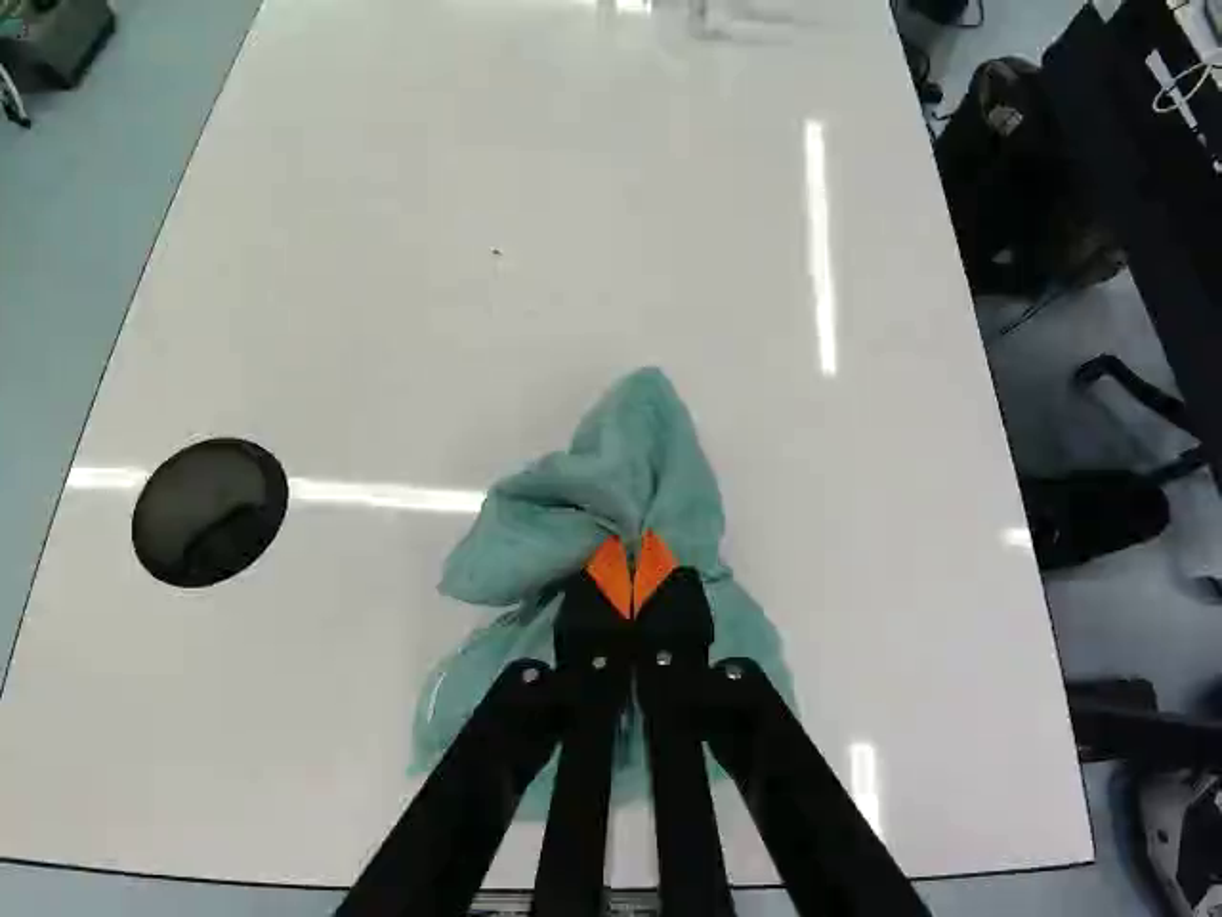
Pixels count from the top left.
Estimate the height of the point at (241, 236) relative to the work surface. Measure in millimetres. 0mm.
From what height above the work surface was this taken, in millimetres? 273mm.
